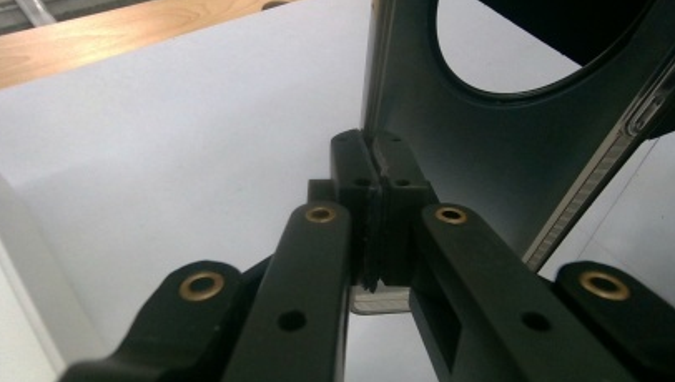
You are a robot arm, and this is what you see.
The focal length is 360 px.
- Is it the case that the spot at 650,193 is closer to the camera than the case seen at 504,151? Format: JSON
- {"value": false}
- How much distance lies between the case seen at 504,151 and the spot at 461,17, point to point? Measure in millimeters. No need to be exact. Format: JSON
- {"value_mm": 403}
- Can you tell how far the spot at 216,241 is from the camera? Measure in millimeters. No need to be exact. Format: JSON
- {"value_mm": 241}
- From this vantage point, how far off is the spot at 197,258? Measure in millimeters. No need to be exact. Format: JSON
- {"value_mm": 232}
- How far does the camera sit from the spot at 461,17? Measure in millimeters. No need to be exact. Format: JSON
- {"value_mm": 469}
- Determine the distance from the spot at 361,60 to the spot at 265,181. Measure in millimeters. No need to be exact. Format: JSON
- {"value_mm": 186}
